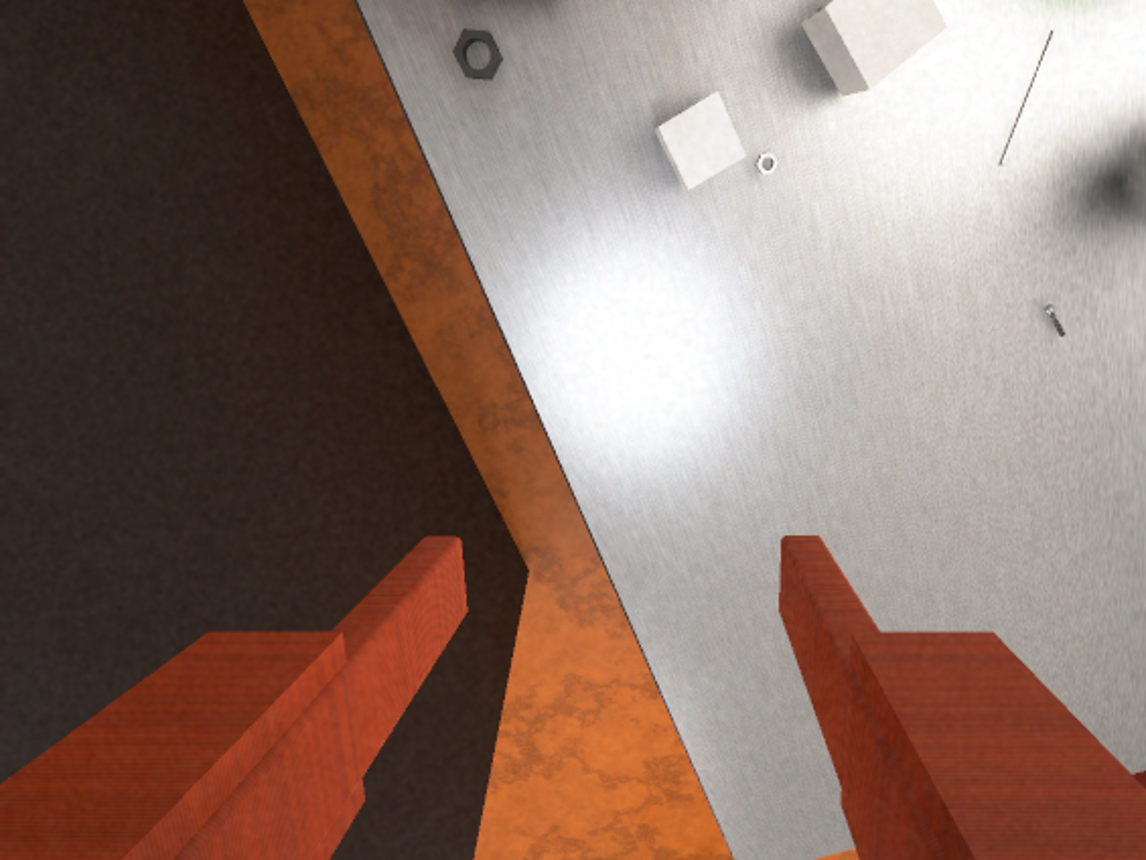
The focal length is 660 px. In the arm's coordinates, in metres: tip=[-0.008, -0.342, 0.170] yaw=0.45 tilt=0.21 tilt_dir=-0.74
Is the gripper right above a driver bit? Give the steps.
Driver bit: pixel (1027, 98)
Spot straight below the gripper: (613, 306)
Error right in the picture ≈ 0.216 m
Error up in the picture ≈ 0.100 m
Picture right, in the arm's axes = (cos(yaw), sin(yaw)) = (cos(0.45), sin(0.45)) = (0.900, 0.435)
Picture up, in the arm's axes = (-sin(yaw), cos(yaw)) = (-0.435, 0.900)
Move = error right × picture right + error up × picture up = 0.216 × (0.900, 0.435) + 0.100 × (-0.435, 0.900) = (0.151, 0.184) m
Target = tip + move = (-0.008, -0.342) + (0.151, 0.184) = (0.143, -0.158) m
Length of the move = √(0.151² + 0.184²) = 0.238 m
Lined up (within 0.02 m)? 0.238 ≥ 0.02, so no
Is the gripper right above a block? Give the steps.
Block: pixel (873, 27)
Spot straight below the gripper: (613, 306)
Error right in the picture ≈ 0.119 m
Error up in the picture ≈ 0.127 m
Picture right, in the arm's axes = (cos(yaw), sin(yaw)) = (cos(0.45), sin(0.45)) = (0.900, 0.435)
Picture up, in the arm's axes = (-sin(yaw), cos(yaw)) = (-0.435, 0.900)
Move = error right × picture right + error up × picture up = 0.119 × (0.900, 0.435) + 0.127 × (-0.435, 0.900) = (0.052, 0.166) m
Target = tip + move = (-0.008, -0.342) + (0.052, 0.166) = (0.044, -0.176) m
Length of the move = √(0.052² + 0.166²) = 0.174 m
Lined up (within 0.02 m)? 0.174 ≥ 0.02, so no
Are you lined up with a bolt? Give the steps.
Bolt: pixel (1055, 321)
Spot straight below the gripper: (613, 306)
Error right in the picture ≈ 0.259 m
Error up in the picture ≈ -0.016 m
Picture right, in the arm's axes = (cos(yaw), sin(yaw)) = (cos(0.45), sin(0.45)) = (0.900, 0.435)
Picture up, in the arm's axes = (-sin(yaw), cos(yaw)) = (-0.435, 0.900)
Move = error right × picture right + error up × picture up = 0.259 × (0.900, 0.435) + (-0.016) × (-0.435, 0.900) = (0.240, 0.098) m
Target = tip + move = (-0.008, -0.342) + (0.240, 0.098) = (0.232, -0.244) m
Length of the move = √(0.240² + 0.098²) = 0.259 m
Lined up (within 0.02 m)? 0.259 ≥ 0.02, so no
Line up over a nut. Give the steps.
Nut: pixel (773, 163)
Spot straight below the gripper: (613, 306)
Error right in the picture ≈ 0.086 m
Error up in the picture ≈ 0.073 m
Picture right, in the arm's axes = (cos(yaw), sin(yaw)) = (cos(0.45), sin(0.45)) = (0.900, 0.435)
Picture up, in the arm's axes = (-sin(yaw), cos(yaw)) = (-0.435, 0.900)
Move = error right × picture right + error up × picture up = 0.086 × (0.900, 0.435) + 0.073 × (-0.435, 0.900) = (0.046, 0.103) m
Target = tip + move = (-0.008, -0.342) + (0.046, 0.103) = (0.038, -0.239) m
Length of the move = √(0.046² + 0.103²) = 0.113 m
Lined up to begin with (within 0.02 m)? 0.113 ≥ 0.02, so no
